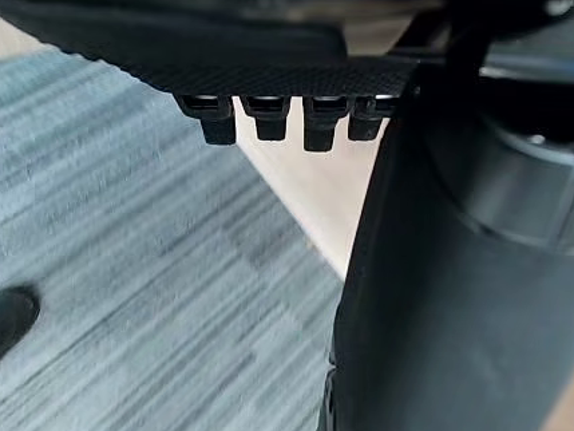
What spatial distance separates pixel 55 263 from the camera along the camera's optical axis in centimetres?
55.2

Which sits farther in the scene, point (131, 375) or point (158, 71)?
point (131, 375)

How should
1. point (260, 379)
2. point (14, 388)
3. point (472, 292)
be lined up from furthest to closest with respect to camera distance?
point (260, 379)
point (14, 388)
point (472, 292)

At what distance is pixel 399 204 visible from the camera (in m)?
0.051

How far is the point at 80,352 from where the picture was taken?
549 millimetres

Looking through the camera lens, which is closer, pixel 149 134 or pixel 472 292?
pixel 472 292

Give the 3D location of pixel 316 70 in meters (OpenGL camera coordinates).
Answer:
(0.005, 0.023, -0.062)

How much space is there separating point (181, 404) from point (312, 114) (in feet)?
1.897

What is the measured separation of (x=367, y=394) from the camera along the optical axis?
5.9cm

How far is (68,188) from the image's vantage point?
1.875 feet

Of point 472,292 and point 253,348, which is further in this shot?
point 253,348

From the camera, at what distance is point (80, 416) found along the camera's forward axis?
0.538m

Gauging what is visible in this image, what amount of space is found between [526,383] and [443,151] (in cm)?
3.2

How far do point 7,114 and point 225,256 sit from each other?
1.183 ft

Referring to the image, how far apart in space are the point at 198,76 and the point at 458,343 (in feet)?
0.191

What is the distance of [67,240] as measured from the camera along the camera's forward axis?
56.2 centimetres

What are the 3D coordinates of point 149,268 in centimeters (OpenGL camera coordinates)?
(-20.5, -7.8, -59.9)

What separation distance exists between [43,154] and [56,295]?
195 mm

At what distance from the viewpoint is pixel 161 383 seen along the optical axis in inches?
22.93

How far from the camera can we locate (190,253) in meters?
0.626

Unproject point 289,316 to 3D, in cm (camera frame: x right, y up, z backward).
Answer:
(0.4, -17.0, -67.6)

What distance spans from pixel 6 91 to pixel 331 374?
651 mm

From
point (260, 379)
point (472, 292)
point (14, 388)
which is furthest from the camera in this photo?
point (260, 379)
